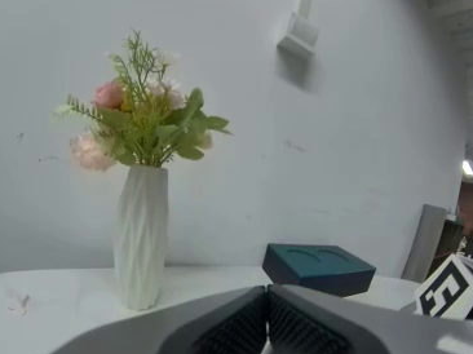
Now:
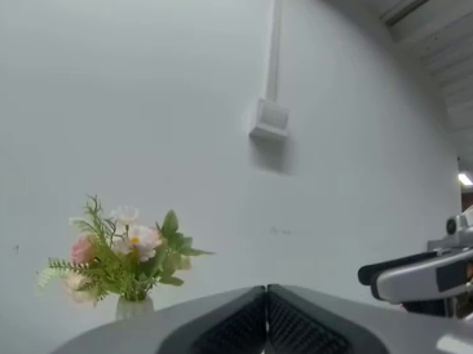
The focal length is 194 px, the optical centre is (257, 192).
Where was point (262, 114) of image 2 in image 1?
[294, 26]
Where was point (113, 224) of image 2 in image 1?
[152, 58]
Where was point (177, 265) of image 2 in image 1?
[200, 137]
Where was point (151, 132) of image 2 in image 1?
[180, 25]
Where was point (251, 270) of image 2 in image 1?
[262, 178]
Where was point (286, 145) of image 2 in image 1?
[311, 64]
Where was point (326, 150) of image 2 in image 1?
[348, 81]
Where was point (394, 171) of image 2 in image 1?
[407, 124]
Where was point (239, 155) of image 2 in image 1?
[265, 63]
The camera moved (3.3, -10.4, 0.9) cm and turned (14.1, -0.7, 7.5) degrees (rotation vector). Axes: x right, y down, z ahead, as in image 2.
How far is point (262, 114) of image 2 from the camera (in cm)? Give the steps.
In image 1: (294, 26)
Lens distortion: too large to triangulate
Depth by eye ~ 42.7 cm
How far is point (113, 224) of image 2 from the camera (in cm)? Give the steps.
In image 1: (152, 58)
Lens distortion: too large to triangulate
Depth by eye ~ 16.5 cm
